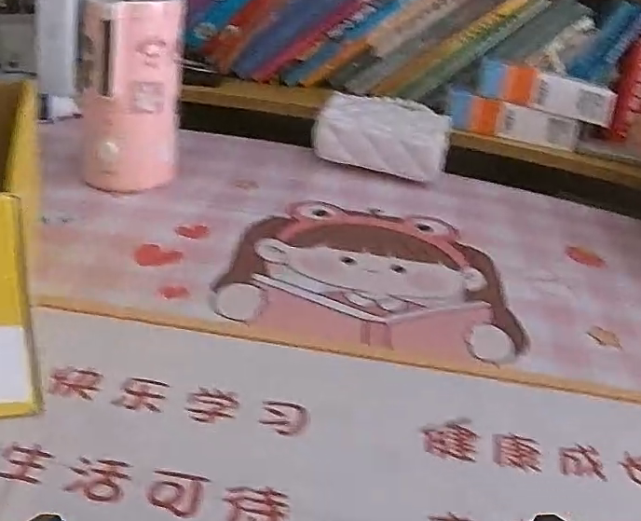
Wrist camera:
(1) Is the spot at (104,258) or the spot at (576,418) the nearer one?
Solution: spot at (576,418)
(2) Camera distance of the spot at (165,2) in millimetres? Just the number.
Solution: 514
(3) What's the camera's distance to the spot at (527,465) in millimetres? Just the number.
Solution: 332
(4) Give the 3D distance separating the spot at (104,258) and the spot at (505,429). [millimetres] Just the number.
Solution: 285
